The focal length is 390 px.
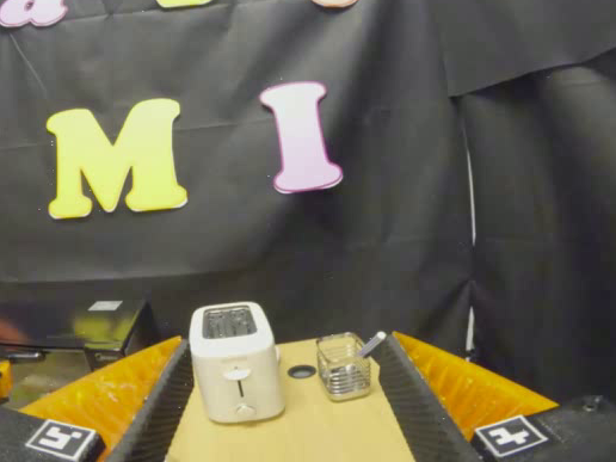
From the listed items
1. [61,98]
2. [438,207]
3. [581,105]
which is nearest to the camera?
[581,105]

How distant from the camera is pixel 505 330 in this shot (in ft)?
2.91

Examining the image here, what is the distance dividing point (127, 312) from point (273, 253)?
1.451 ft

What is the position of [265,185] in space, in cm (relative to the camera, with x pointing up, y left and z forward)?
(12.6, 10.3, 92.8)

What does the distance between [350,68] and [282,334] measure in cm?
81.1

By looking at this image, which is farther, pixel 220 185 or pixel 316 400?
pixel 220 185

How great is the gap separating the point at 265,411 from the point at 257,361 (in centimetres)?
11.1

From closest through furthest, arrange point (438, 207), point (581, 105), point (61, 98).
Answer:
point (581, 105) < point (61, 98) < point (438, 207)

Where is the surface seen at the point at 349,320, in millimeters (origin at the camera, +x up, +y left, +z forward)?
(-277, -114, 1010)

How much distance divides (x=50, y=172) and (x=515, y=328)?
125.2cm

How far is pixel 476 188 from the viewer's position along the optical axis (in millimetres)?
965

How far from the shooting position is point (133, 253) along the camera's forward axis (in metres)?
0.87

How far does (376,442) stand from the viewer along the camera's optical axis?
477 millimetres

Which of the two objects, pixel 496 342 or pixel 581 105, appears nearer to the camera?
pixel 581 105

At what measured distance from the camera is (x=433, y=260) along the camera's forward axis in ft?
3.35

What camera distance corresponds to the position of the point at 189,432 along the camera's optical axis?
1.650ft

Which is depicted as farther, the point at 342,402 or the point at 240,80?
the point at 240,80

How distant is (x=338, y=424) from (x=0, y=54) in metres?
1.24

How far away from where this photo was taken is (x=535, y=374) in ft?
2.51

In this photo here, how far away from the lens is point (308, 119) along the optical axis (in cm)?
92.7

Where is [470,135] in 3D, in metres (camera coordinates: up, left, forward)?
(0.281, -0.449, 0.943)

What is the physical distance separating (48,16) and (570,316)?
1.55 m

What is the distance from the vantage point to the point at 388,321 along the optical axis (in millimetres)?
1028
